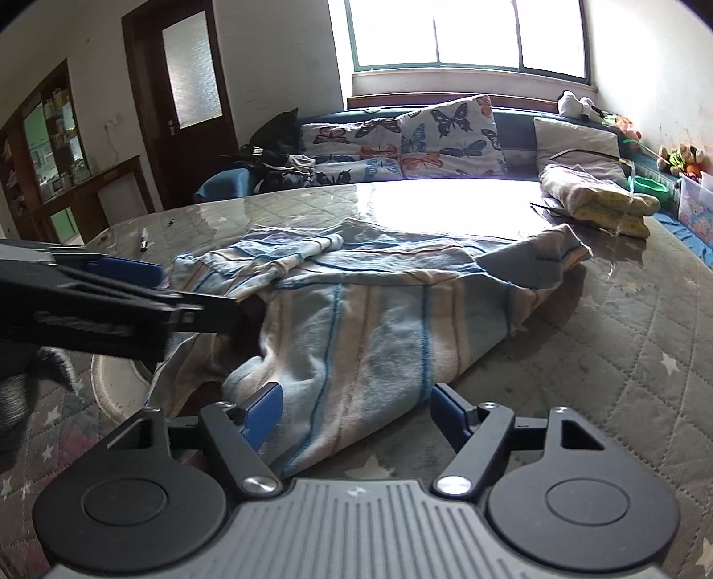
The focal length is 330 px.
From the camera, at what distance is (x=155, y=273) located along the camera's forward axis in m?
0.203

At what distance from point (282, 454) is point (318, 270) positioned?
6.17 inches

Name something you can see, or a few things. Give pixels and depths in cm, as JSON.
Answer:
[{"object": "small marker pen", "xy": [144, 239], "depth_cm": 51.8}, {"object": "dark wooden door", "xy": [192, 89], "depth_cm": 206.7}, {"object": "folded yellow-and-white patterned cloth", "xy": [597, 196], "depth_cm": 33.9}]

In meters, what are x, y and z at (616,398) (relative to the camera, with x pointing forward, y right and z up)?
(0.171, 0.181, -0.062)

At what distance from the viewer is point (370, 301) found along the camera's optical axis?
0.767 ft

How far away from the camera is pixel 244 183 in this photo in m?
1.455

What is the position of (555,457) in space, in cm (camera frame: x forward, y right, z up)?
(6.0, 4.6, -3.4)

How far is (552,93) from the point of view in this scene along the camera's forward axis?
6.238ft

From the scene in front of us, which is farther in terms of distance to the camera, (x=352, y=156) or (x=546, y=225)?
(x=352, y=156)

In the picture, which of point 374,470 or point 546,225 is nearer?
point 374,470

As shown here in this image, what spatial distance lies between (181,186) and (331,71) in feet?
5.184

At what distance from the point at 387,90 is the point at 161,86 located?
1.866 meters

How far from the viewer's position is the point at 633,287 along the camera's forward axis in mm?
258

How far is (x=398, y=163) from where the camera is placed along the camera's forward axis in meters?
1.696

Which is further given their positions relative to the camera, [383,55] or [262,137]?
[383,55]

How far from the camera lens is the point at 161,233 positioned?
544mm

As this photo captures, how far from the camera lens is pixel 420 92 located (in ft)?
6.950

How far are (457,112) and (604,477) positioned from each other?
1947 millimetres
